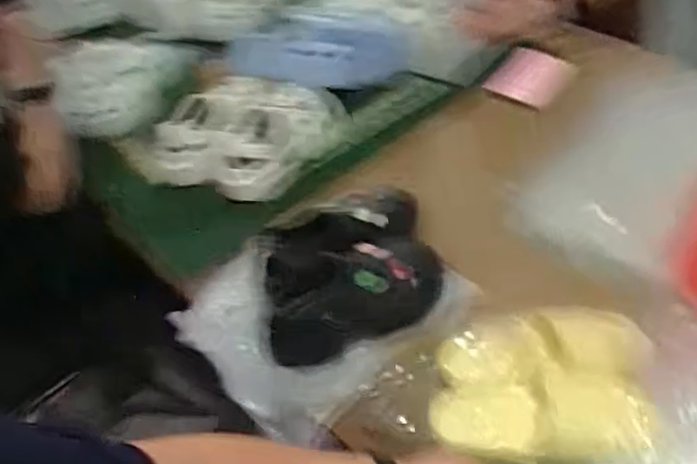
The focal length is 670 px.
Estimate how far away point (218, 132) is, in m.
1.177
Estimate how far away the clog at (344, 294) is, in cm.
95.0
